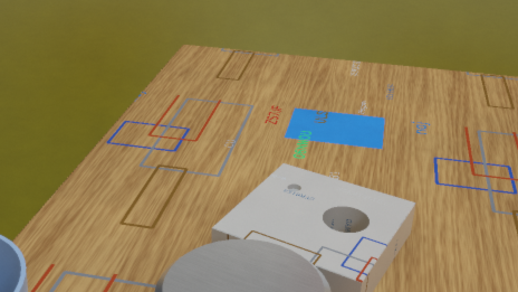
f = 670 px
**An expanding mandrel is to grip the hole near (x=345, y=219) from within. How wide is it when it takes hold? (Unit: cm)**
2.7 centimeters

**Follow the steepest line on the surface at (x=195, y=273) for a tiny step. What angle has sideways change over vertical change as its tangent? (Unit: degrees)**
90°

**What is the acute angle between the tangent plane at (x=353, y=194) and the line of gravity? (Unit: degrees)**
90°

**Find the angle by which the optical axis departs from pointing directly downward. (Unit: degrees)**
62°

